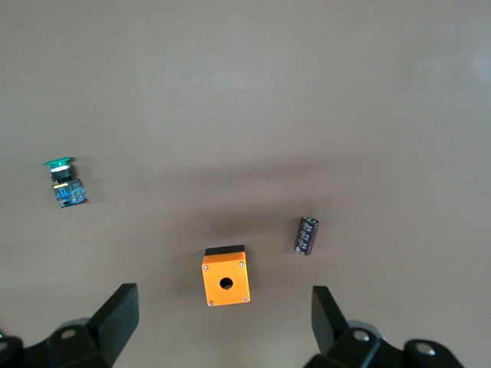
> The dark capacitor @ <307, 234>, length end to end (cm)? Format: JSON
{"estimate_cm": 6.9}
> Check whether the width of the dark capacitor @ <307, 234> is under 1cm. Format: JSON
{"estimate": false}
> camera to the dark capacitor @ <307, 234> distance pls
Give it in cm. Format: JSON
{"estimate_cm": 51.7}
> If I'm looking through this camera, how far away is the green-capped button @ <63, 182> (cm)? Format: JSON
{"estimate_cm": 47.9}
